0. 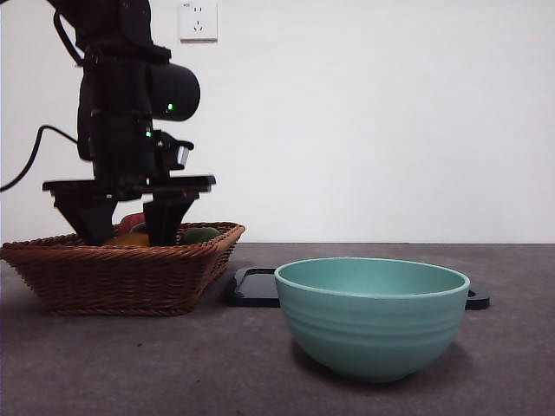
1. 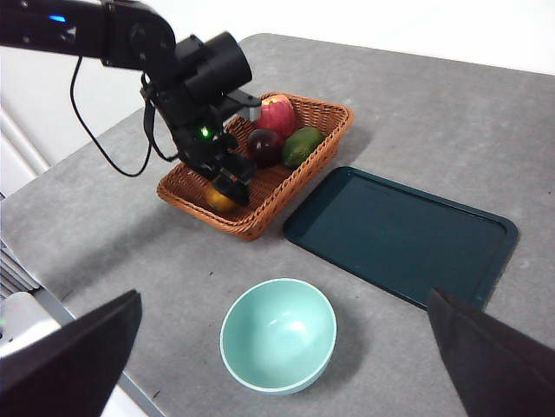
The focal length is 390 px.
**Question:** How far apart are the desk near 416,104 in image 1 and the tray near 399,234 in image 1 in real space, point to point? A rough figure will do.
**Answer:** 30 cm

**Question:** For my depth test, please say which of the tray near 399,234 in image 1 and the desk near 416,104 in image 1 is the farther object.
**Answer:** the desk

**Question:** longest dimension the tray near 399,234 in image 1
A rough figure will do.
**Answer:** 27 cm

